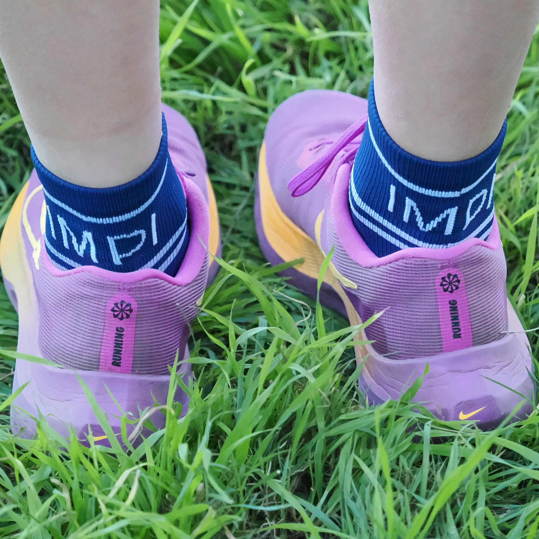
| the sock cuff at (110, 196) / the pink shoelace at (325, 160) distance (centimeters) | 15 |
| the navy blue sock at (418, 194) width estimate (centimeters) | 7 |
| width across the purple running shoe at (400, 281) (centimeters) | 10 |
